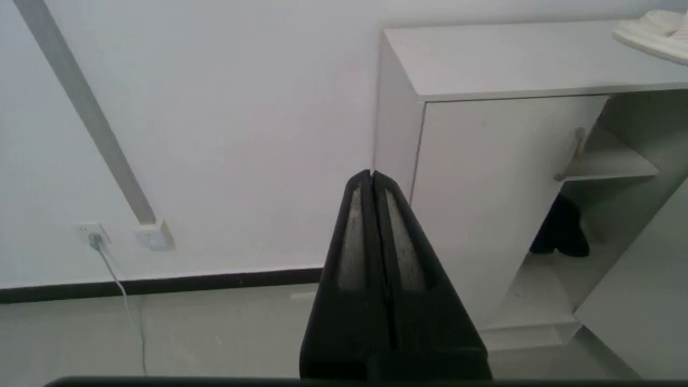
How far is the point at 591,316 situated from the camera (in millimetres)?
875

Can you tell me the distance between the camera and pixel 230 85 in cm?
70.0

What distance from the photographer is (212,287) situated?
1.130 meters

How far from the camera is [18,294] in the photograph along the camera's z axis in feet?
3.583

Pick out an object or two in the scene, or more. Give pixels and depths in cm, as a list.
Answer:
- cabinet (485, 63): 50.2 cm
- shelf (614, 161): 68.6 cm

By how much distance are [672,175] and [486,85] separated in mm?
497

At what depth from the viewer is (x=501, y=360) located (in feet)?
3.275

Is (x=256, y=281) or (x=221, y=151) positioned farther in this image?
(x=256, y=281)

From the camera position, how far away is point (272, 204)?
3.031 ft

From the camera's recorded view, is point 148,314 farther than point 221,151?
Yes

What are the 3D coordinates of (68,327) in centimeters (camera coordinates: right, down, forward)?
(-83.5, 39.3, 106.3)

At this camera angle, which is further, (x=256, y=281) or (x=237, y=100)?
(x=256, y=281)

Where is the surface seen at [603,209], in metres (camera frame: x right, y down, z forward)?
(0.616, 0.026, 0.822)

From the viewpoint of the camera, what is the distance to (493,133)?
1.556 feet

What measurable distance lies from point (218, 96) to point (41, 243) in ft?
2.308

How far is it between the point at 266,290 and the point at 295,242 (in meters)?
0.229

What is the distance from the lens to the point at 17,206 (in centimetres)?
86.4

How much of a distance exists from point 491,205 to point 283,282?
0.761 meters
